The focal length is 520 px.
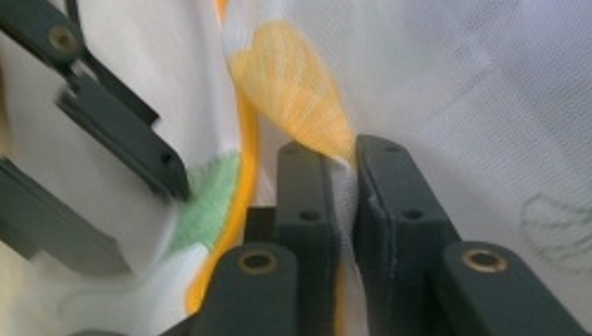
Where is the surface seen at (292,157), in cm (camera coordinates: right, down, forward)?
(-0.1, -0.2, 9.8)

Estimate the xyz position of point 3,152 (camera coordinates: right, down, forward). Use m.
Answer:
(-0.096, -0.005, 0.166)

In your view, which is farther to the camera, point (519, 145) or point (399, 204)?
point (519, 145)

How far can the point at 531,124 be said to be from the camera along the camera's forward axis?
0.123m

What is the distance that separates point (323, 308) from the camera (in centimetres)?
7.7

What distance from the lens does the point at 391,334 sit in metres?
0.076

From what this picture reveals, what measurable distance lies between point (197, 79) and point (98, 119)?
36 millimetres

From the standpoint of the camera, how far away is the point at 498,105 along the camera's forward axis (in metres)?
0.126

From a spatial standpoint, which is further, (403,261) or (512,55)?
(512,55)

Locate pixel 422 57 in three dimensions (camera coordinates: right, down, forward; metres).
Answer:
(0.033, -0.029, 0.135)

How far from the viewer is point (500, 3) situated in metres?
0.131

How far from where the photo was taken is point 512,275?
0.064m

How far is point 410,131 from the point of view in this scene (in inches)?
5.08

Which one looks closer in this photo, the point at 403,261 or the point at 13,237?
the point at 403,261

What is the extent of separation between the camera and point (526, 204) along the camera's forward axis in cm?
11.9

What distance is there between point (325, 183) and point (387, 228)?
0.018m

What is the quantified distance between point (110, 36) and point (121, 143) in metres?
0.064

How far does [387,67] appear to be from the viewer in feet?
0.438

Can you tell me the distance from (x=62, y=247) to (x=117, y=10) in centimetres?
8.5

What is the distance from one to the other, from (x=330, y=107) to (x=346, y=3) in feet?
0.119

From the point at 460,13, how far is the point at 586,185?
0.053m
